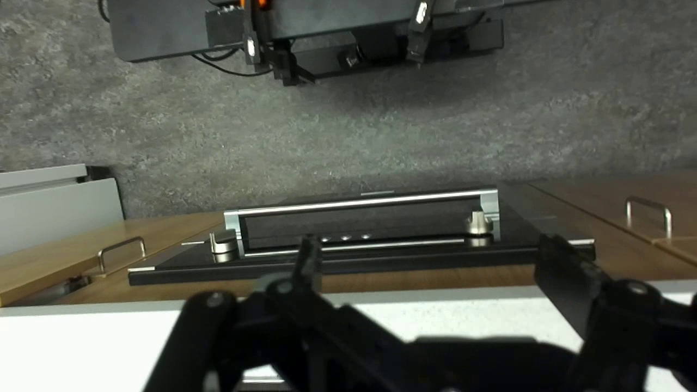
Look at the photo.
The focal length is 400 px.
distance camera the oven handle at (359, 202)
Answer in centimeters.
67.2 cm
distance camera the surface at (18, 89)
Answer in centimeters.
145.9 cm
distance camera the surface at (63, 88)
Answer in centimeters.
142.7 cm
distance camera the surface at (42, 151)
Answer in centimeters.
148.6 cm
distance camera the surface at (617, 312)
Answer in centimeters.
9.6 cm
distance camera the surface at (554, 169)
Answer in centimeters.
113.1 cm
